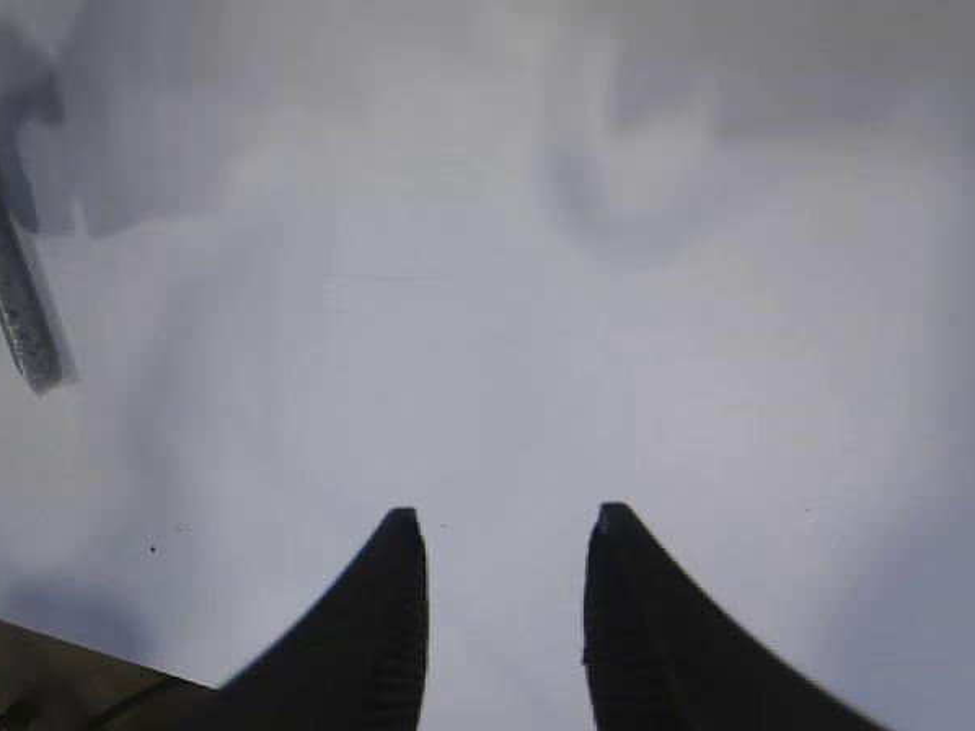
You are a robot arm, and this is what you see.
Along the tool's pointing axis, how far past the tip is the silver glitter glue tube, in cm?
The gripper's remaining advance to be level with the silver glitter glue tube is 23.0 cm.

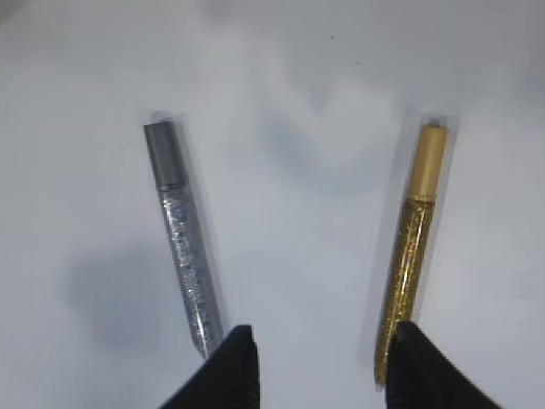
Along the tool's pointing axis, how far past the tip is the silver glitter glue tube at column 184, row 235, in cm?
The gripper's remaining advance to be level with the silver glitter glue tube at column 184, row 235 is 13.6 cm.

